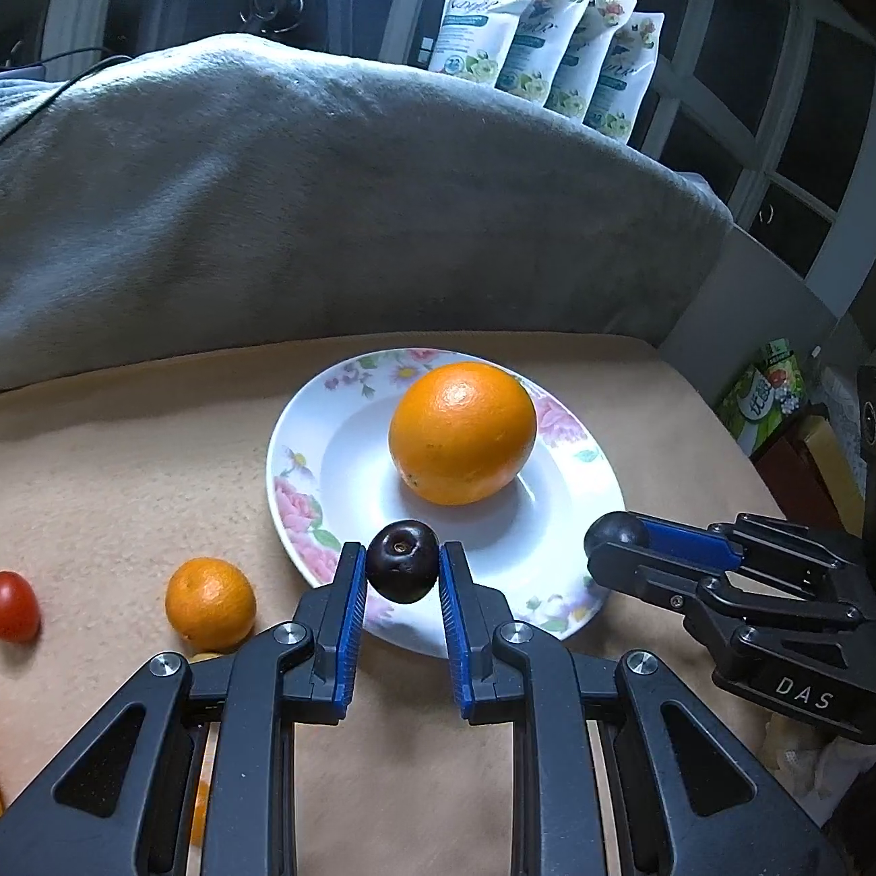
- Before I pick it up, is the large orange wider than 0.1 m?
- no
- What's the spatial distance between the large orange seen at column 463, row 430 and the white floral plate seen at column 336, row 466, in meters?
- 0.067 m
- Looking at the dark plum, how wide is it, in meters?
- 0.021 m
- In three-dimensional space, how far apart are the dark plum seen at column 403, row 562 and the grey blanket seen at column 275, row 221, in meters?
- 0.170 m
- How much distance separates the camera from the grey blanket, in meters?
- 0.176 m
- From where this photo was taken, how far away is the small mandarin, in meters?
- 0.129 m
